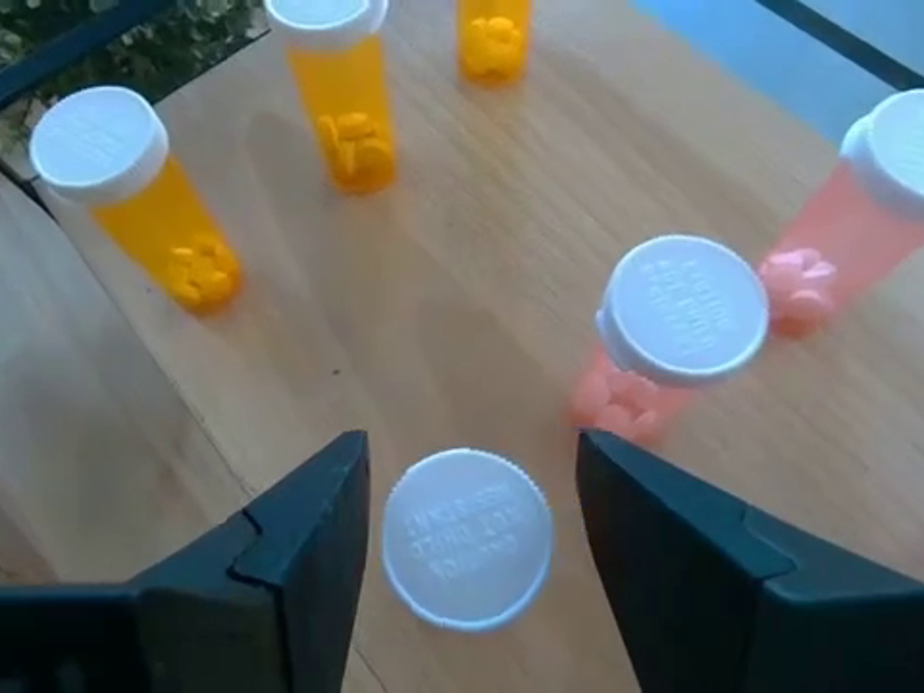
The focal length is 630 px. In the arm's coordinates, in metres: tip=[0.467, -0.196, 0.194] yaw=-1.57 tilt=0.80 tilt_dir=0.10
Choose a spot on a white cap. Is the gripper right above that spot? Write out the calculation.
White cap: pixel (470, 520)
Where the gripper would land: (485, 453)
Gap right in the picture ≈ -0.002 m
Gap up in the picture ≈ -0.014 m
Picture right, in the arm's axes = (cos(yaw), sin(yaw)) = (cos(-1.57), sin(-1.57)) = (0.001, -1.000)
Picture up, in the arm's axes = (-sin(yaw), cos(yaw)) = (1.000, 0.001)
Move = gap right · picture right + gap up · picture up = -0.002 · (0.001, -1.000) + (-0.014) · (1.000, 0.001) = (-0.014, 0.002) m
Target = tip + move = (0.467, -0.196) + (-0.014, 0.002) = (0.453, -0.194) m
Length of the move = √((-0.014)² + 0.002²) = 0.014 m
Lined up (within 0.02 m)? 0.014 < 0.02, so yes
